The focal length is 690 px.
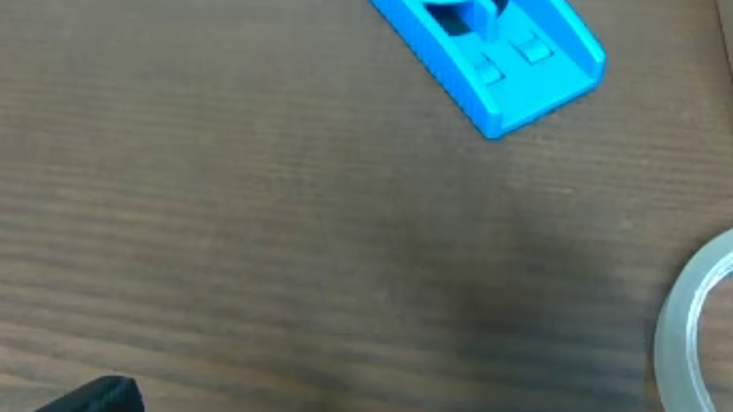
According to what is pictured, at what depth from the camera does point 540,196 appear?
22.9 cm

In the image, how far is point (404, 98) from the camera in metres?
0.258

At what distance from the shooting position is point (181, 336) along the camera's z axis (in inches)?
8.54

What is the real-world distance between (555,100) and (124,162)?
154mm

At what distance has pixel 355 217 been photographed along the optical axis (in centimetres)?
23.2

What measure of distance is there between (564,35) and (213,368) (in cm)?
16.5

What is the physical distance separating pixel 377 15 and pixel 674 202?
14.0 cm

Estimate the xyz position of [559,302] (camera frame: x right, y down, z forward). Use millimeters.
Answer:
(60, 30, 208)

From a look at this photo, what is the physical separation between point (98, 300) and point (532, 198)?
0.141 metres

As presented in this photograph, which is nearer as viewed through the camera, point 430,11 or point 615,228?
point 615,228

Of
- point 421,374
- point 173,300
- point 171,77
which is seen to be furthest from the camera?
point 171,77

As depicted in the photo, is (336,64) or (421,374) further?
(336,64)

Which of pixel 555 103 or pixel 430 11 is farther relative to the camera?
pixel 430 11

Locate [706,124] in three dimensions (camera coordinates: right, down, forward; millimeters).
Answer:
(124, -30, 237)

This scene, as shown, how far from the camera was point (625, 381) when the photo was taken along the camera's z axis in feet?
0.633

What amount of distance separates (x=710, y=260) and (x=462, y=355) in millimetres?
82

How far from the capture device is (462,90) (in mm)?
241

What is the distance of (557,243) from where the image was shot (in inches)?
8.61

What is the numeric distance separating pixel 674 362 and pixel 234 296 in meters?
0.132

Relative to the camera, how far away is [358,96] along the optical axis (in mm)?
260

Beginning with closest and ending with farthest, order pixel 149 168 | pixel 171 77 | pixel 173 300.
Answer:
pixel 173 300, pixel 149 168, pixel 171 77

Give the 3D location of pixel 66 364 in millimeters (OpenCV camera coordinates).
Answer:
(-86, 46, 216)

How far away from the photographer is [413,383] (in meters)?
0.201
